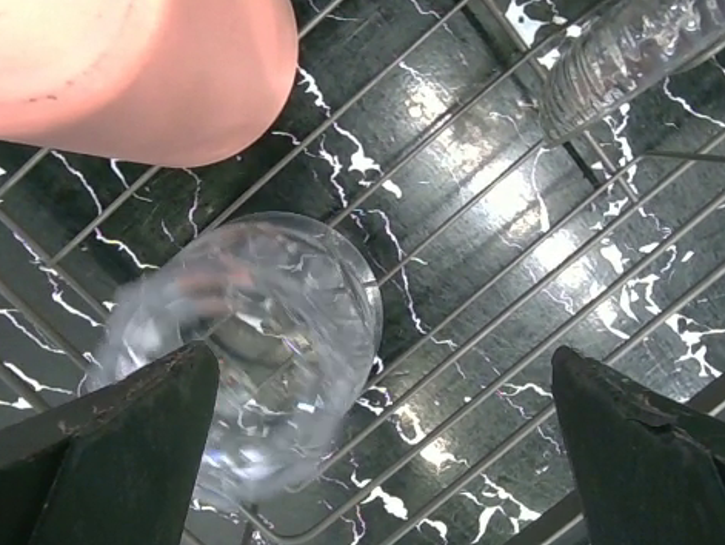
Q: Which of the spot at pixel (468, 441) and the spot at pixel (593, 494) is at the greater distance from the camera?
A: The spot at pixel (468, 441).
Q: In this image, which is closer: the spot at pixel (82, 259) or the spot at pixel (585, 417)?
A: The spot at pixel (585, 417).
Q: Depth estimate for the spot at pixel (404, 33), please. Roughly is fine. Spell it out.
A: Two hundred forty-four millimetres.
